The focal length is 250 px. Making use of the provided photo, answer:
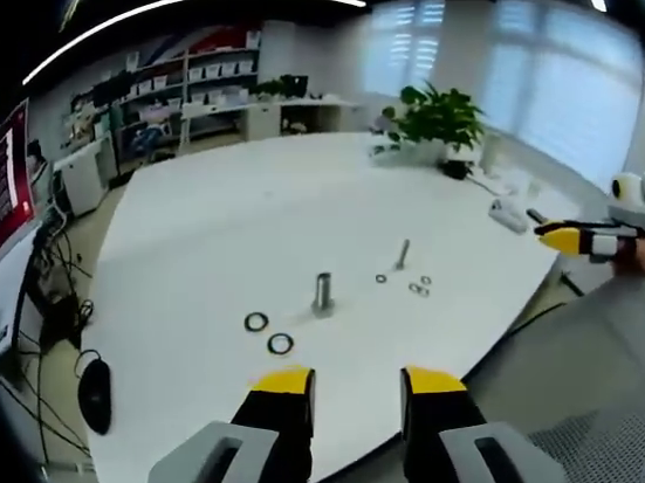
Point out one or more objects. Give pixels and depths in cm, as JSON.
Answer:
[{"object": "thicker short metal post", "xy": [323, 294], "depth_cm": 32.9}, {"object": "green potted plant", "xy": [436, 118], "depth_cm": 78.0}]

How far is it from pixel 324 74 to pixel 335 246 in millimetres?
5069

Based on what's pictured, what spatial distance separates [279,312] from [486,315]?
0.341 metres

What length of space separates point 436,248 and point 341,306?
0.259 m

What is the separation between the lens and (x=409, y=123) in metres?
0.854

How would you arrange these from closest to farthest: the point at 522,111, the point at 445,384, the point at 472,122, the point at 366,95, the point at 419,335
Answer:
the point at 445,384, the point at 419,335, the point at 472,122, the point at 522,111, the point at 366,95

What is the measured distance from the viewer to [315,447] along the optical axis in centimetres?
19.9

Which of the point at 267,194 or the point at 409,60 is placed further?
the point at 409,60

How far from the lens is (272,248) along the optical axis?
463mm

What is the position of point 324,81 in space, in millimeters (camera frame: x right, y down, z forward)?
(-62, -3245, 4273)

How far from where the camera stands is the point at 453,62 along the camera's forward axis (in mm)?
2030

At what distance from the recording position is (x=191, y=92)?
3.853 m

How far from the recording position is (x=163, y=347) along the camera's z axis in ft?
0.925

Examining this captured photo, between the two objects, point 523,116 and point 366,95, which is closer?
point 523,116

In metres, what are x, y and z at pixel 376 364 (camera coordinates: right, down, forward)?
(0.066, 0.157, 0.284)

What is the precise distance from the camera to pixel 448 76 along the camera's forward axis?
2.158 m

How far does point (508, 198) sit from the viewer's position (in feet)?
2.589

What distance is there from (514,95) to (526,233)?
6.994 feet
